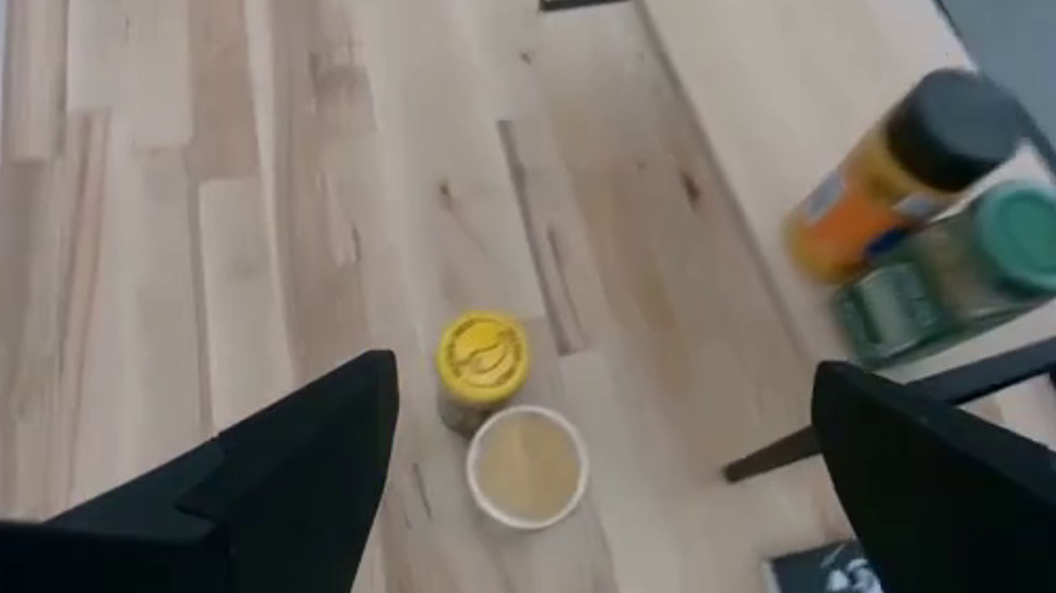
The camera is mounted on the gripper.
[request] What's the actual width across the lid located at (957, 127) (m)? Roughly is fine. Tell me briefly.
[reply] Around 0.05 m, I'd say.
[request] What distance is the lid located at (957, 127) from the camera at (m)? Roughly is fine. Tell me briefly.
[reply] 0.25 m.
